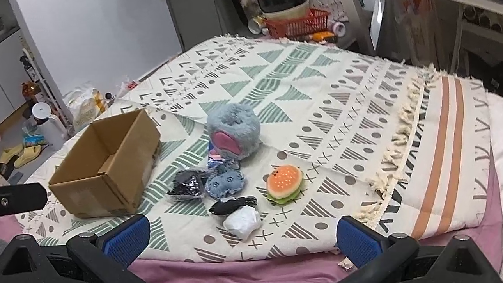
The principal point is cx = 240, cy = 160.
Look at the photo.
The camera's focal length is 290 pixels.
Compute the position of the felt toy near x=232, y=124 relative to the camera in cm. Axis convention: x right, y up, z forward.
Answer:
-1.5, 3.7, 47.8
